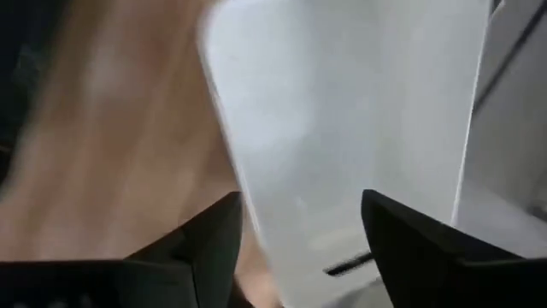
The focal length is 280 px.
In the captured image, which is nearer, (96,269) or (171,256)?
(96,269)

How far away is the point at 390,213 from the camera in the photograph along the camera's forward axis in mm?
83

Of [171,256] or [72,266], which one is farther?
[171,256]

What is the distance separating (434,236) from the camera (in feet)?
0.221

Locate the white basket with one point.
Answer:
(342, 120)

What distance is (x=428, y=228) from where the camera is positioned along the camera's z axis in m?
0.073

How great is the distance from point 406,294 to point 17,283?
83 mm

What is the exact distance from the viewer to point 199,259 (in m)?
0.062

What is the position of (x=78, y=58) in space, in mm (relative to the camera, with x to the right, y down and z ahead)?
(-127, -61, 173)

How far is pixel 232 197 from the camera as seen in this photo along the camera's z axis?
0.314 ft

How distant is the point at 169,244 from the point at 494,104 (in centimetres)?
42.6

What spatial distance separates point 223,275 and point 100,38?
0.173m

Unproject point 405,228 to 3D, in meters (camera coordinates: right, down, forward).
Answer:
(0.035, 0.020, 0.075)

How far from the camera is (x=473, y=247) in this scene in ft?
0.206

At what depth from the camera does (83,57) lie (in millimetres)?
174

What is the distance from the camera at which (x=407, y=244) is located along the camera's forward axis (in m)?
0.074
